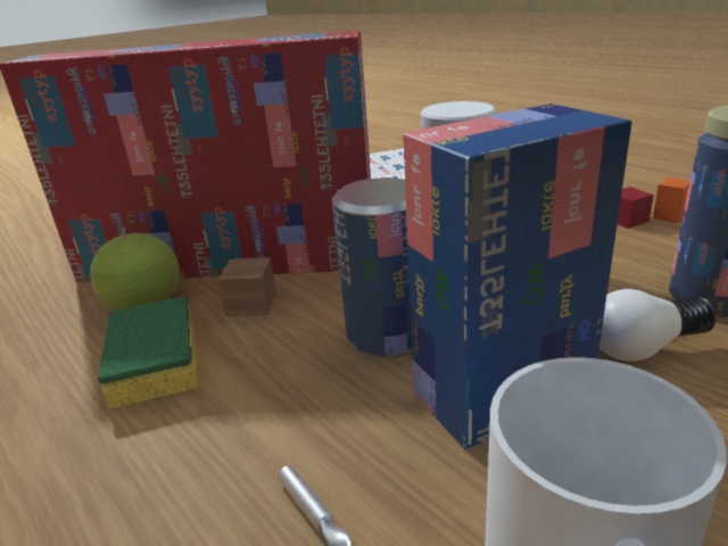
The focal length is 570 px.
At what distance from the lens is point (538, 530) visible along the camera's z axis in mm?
212

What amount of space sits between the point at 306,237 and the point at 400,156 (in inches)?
15.51

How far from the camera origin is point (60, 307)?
1.755 feet

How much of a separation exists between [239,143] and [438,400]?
0.952 ft

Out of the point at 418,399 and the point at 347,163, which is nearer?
the point at 418,399

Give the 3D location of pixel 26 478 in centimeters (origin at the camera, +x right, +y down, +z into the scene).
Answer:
(-20.6, 12.5, 34.6)

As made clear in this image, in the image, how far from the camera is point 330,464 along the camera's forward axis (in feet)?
1.11

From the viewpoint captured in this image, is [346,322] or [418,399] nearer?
[418,399]

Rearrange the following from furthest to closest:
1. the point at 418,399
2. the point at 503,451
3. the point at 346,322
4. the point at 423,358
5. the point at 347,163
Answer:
the point at 347,163 → the point at 346,322 → the point at 418,399 → the point at 423,358 → the point at 503,451

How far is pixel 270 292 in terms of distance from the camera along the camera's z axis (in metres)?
0.50

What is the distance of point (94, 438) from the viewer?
37.3 centimetres

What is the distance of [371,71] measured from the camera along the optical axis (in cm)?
169.2

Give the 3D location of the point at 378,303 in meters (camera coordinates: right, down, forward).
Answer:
(0.010, 0.021, 0.401)

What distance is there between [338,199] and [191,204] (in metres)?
0.20

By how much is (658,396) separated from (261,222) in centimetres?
38.1

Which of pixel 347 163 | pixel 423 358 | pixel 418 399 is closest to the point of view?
pixel 423 358

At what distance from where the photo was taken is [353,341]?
43.2 cm

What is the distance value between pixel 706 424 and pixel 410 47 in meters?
2.13

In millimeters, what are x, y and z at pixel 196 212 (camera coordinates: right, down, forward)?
(-158, -57, 535)

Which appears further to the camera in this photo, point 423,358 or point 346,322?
point 346,322

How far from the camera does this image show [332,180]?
51.4 centimetres

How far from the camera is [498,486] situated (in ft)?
0.75

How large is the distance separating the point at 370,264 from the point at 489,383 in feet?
0.38
